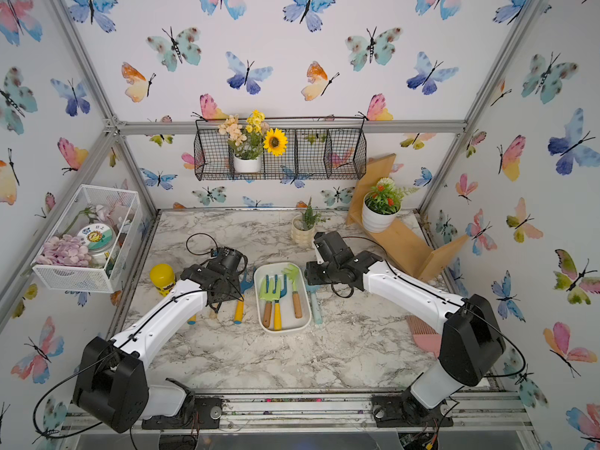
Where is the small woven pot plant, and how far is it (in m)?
(303, 226), 1.044 m
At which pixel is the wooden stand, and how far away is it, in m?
(403, 243), 1.037 m
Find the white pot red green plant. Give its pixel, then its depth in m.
(381, 204), 0.945 m
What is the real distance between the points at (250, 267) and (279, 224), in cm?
24.4
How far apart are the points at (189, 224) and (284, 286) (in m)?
0.492
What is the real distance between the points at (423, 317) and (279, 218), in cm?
77.8
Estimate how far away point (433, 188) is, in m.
1.147
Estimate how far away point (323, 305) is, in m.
0.956
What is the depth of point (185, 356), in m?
0.852
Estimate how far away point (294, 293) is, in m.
0.954
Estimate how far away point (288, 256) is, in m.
1.083
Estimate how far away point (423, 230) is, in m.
1.186
